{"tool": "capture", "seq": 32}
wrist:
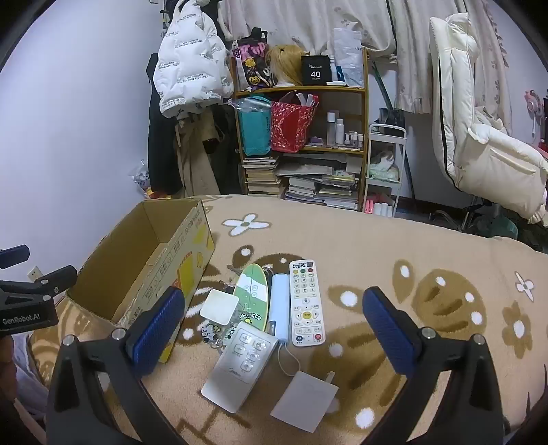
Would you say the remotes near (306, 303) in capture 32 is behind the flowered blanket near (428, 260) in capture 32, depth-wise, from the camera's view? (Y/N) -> N
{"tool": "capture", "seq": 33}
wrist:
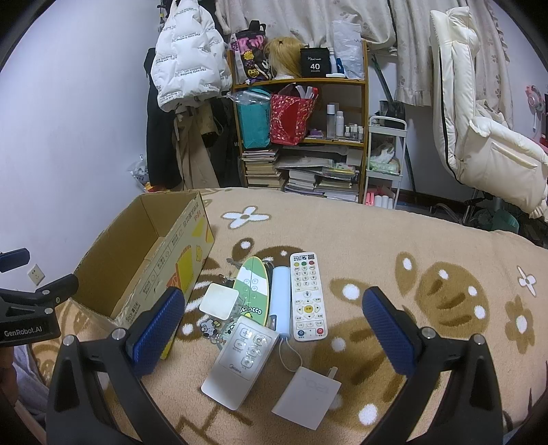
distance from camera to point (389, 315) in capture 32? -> 0.075 metres
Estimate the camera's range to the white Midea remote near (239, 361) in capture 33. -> 0.186 metres
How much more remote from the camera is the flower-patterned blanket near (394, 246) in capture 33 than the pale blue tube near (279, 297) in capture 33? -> 0.076 metres
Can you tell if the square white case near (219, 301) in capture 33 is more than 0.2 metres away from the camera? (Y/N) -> Y
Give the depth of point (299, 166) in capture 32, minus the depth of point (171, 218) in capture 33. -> 0.744 metres
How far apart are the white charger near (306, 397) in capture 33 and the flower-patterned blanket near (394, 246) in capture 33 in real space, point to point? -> 0.293 metres
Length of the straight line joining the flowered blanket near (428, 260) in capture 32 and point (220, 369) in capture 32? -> 0.381 metres
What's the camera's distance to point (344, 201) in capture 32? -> 1.113 metres
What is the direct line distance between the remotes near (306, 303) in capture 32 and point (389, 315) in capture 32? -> 0.203 metres
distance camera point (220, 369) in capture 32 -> 0.187 metres
